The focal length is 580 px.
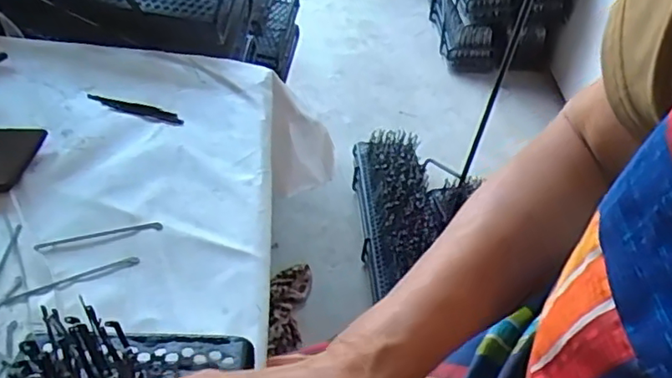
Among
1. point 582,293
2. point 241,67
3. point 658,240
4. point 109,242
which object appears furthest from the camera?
point 241,67

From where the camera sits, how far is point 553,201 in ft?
1.07

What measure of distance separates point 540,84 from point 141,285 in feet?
4.76

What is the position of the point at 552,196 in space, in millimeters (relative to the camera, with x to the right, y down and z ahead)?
(121, 4, 326)

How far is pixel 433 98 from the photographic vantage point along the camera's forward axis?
5.708ft

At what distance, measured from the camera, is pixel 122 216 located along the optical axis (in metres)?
0.56

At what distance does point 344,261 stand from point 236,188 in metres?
0.67

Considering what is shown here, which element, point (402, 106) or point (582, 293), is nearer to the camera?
point (582, 293)

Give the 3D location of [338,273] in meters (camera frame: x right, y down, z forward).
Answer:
(0.004, 0.177, 1.209)

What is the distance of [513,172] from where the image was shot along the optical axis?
1.112 ft

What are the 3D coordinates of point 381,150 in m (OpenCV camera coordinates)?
(0.105, -0.088, 1.341)

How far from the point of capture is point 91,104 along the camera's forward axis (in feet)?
2.25

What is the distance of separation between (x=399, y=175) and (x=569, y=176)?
3.107 ft

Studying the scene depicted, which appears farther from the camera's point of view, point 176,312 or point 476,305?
point 176,312

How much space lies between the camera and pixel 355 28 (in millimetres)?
1987

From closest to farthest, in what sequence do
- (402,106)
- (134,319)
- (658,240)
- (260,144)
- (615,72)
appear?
(658,240) < (615,72) < (134,319) < (260,144) < (402,106)

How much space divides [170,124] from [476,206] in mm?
442

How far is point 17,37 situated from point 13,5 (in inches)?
1.70

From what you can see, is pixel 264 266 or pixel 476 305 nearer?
pixel 476 305

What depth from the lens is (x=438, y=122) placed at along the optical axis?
1653mm

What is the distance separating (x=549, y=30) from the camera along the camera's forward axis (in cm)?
174.8

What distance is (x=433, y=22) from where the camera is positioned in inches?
79.24

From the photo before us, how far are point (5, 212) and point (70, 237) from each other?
74 millimetres
